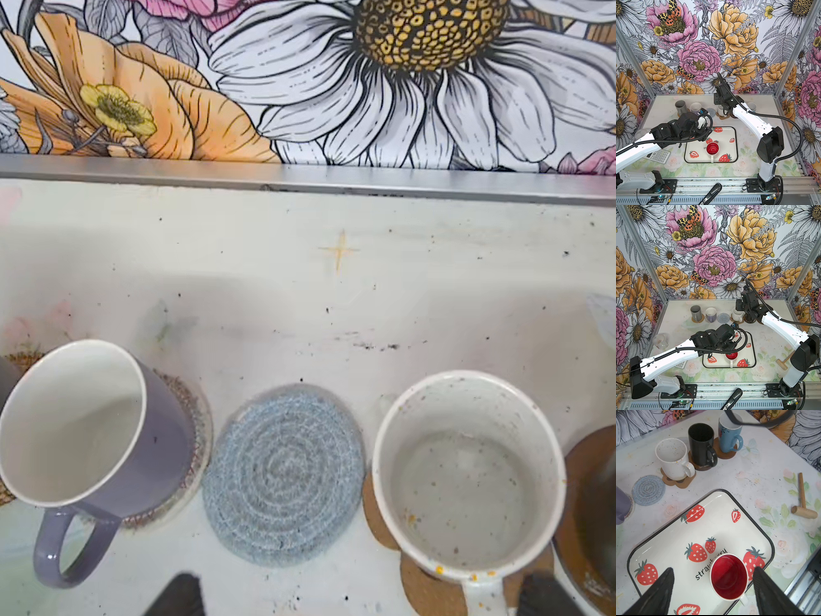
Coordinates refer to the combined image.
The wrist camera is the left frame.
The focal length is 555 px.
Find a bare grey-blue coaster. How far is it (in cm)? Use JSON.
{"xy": [285, 472], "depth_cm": 36.6}
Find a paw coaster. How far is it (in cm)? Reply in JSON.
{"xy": [427, 594], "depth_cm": 32.6}
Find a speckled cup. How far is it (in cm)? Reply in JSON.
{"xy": [466, 473], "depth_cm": 34.2}
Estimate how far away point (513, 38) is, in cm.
37.2
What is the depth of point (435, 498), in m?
0.34
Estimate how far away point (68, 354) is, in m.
0.33
